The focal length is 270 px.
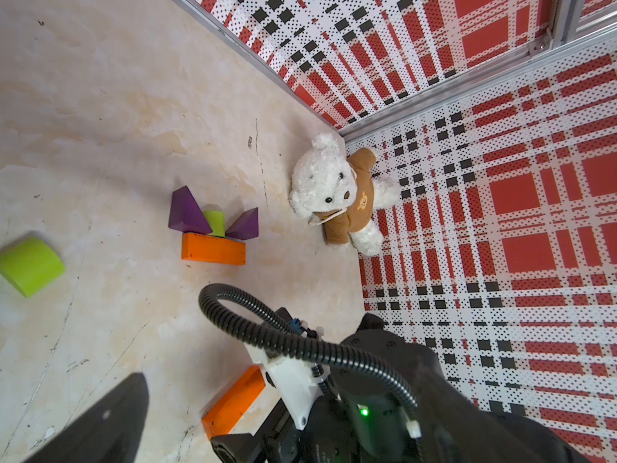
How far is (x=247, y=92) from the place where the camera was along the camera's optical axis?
18.30 inches

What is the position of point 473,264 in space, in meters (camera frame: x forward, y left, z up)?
(0.646, -0.356, -0.069)

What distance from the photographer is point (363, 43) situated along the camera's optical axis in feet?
1.84

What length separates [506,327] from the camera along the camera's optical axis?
60.2 centimetres

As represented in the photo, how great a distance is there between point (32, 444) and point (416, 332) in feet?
2.25

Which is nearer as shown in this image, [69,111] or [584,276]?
[69,111]

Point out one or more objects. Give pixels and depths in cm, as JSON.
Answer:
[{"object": "lime-green stub", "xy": [215, 222], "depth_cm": 34.2}, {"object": "orange bar", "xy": [214, 249], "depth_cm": 33.2}, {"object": "plush bear", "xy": [341, 197], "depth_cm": 50.4}, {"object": "lime-green block", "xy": [27, 264], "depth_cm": 18.3}]

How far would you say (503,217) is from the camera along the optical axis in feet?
2.06

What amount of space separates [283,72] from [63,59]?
430 millimetres

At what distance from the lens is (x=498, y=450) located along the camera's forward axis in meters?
0.07

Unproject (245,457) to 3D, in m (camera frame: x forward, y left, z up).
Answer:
(0.225, 0.053, -0.177)

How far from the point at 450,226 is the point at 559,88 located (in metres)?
0.32

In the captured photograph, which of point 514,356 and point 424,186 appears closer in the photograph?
point 514,356

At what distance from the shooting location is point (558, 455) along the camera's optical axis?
187 mm

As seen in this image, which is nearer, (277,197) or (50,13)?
(50,13)

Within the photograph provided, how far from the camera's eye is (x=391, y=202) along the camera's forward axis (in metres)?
0.70

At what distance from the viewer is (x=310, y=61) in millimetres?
588

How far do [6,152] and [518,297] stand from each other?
79.1cm
